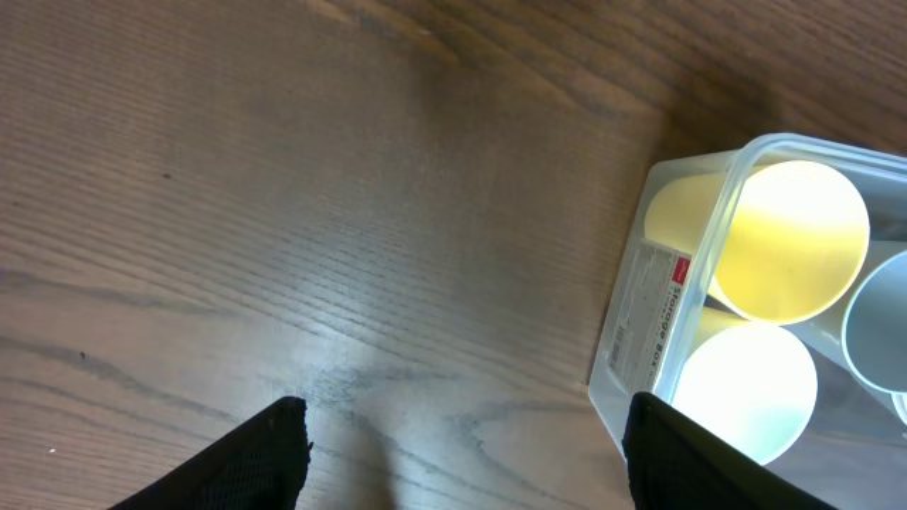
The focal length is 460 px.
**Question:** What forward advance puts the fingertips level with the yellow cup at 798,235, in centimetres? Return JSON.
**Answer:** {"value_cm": 14.0}

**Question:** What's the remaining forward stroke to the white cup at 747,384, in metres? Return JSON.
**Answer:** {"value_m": 0.100}

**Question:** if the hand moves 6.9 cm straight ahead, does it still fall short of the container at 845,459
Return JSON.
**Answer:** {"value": true}

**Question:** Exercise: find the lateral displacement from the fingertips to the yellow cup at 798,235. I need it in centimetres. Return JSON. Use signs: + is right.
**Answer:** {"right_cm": 17.2}

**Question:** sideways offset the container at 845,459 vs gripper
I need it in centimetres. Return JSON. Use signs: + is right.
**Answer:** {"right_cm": 29.2}

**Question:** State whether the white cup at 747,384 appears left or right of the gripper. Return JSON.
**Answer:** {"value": "right"}

